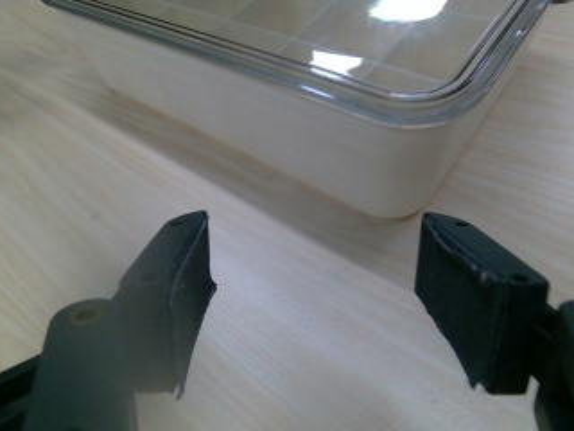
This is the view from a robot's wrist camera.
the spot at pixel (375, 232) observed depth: 20.8 centimeters
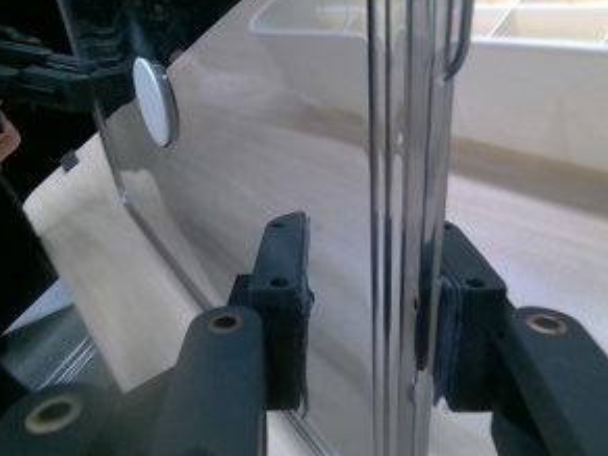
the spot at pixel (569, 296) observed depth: 18.5 centimeters
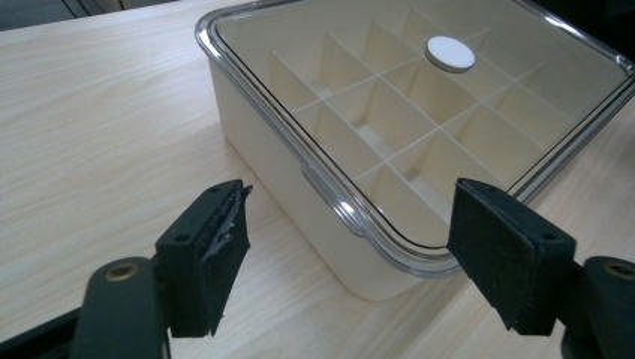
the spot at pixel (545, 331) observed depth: 7.1 centimeters
